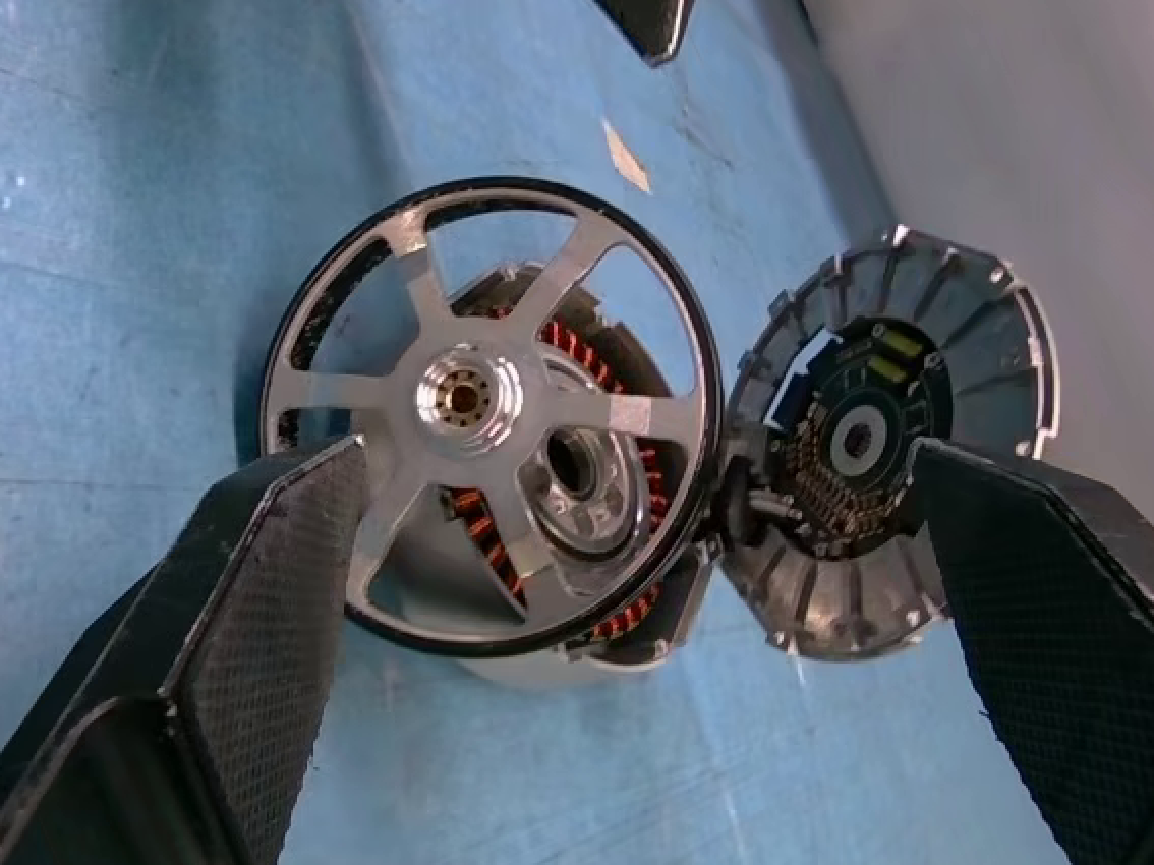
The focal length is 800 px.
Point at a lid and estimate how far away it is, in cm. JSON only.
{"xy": [912, 336], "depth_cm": 15.5}
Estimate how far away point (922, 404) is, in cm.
15.0
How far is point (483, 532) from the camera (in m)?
0.149
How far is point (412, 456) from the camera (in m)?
0.145
